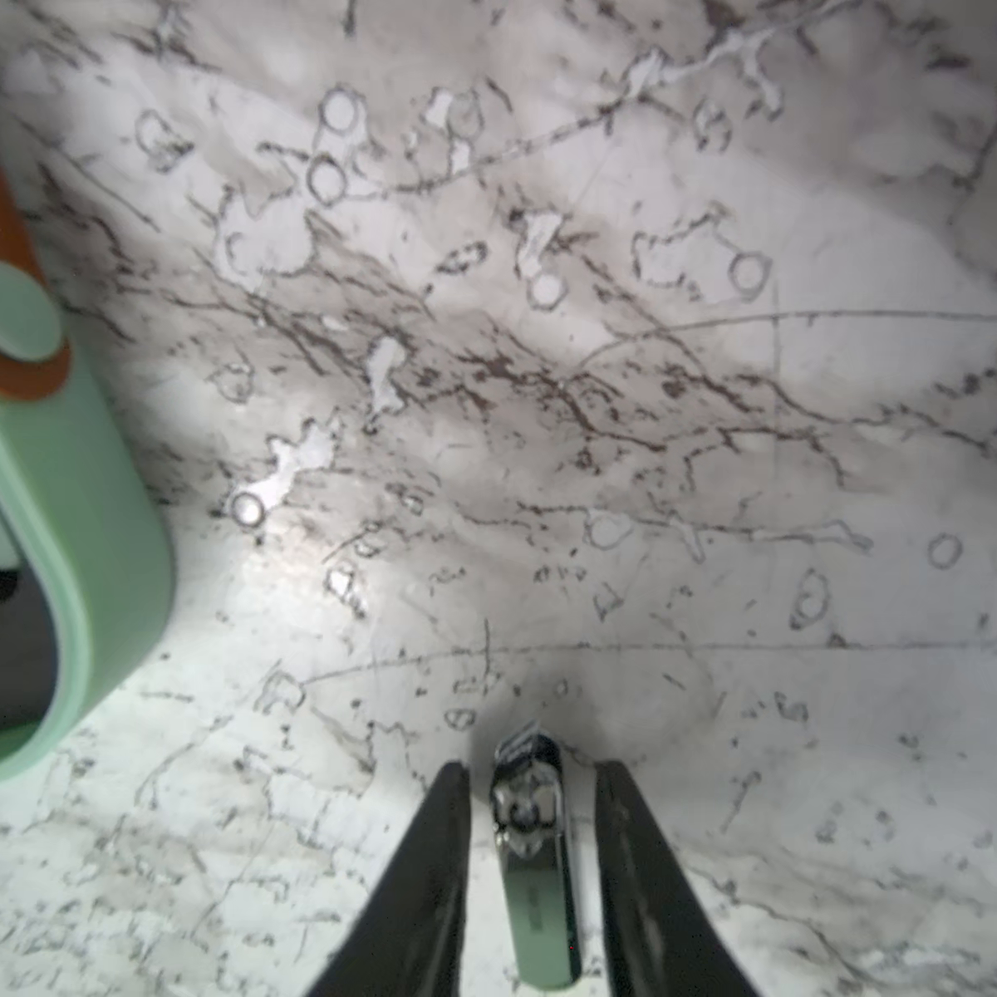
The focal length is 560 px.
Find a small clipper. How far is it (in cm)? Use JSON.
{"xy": [524, 794], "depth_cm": 9.3}
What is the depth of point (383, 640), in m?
0.095
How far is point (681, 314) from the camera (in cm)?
8.3
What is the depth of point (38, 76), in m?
0.074
